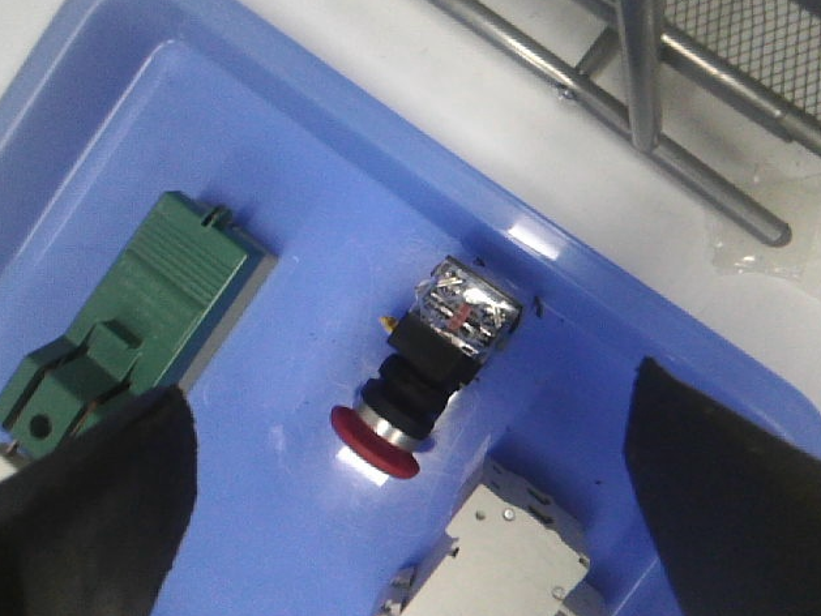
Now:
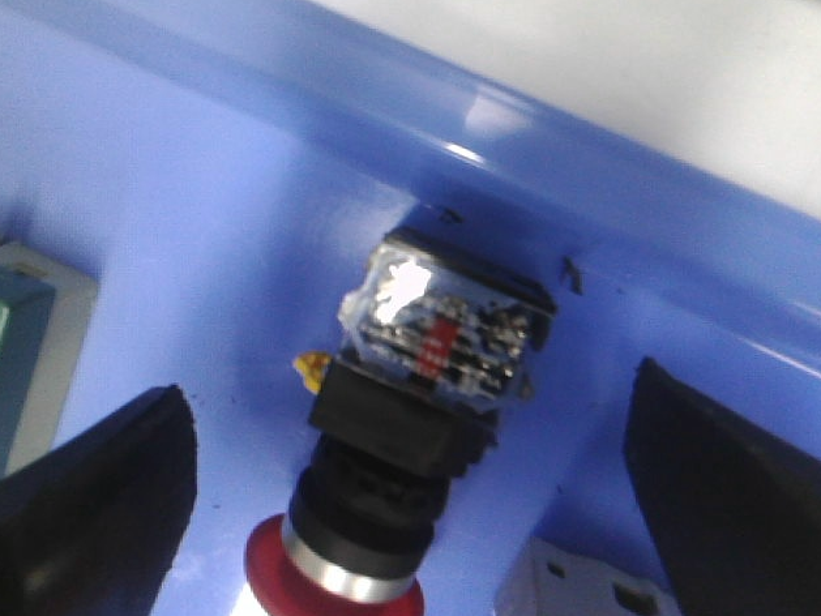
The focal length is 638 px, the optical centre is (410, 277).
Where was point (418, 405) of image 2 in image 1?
[445, 343]
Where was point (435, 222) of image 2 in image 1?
[470, 263]
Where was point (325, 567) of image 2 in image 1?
[379, 419]
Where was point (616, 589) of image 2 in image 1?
[528, 489]
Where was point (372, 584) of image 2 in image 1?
[400, 434]
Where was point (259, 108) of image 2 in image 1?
[392, 185]
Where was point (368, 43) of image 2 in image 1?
[460, 166]
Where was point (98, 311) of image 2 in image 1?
[271, 274]
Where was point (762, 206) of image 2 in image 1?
[627, 279]
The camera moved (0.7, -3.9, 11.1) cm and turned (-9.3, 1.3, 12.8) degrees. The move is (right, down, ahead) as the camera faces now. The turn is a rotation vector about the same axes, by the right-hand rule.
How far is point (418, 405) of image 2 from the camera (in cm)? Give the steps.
In image 1: (445, 343)
Lens distortion: small
Corrected for the turn = (445, 343) rotated by (9.3, -1.3, -12.8) degrees = (433, 232)
Disparity in y = 232 - 405 = -173 px
Pixels from centre = 232 - 277 = -45 px
Depth = (focal length × move down - pixels from centre × move ahead) / disparity = (638 × (-3.9) - (-45) × 11.1) / (-173) = (-2488.2 - (-499.5)) / (-173) = -1988.7 / (-173) = 11.5 cm
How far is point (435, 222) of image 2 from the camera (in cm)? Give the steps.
In image 1: (470, 263)
Lens distortion: small
Corrected for the turn = (470, 263) rotated by (9.3, -1.3, -12.8) degrees = (440, 147)
Disparity in y = 147 - 222 = -75 px
Pixels from centre = 147 - 277 = -130 px
Depth = (focal length × move down - pixels from centre × move ahead) / disparity = (638 × (-3.9) - (-130) × 11.1) / (-75) = (-2488.2 - (-1443)) / (-75) = -1045.2 / (-75) = 13.9 cm
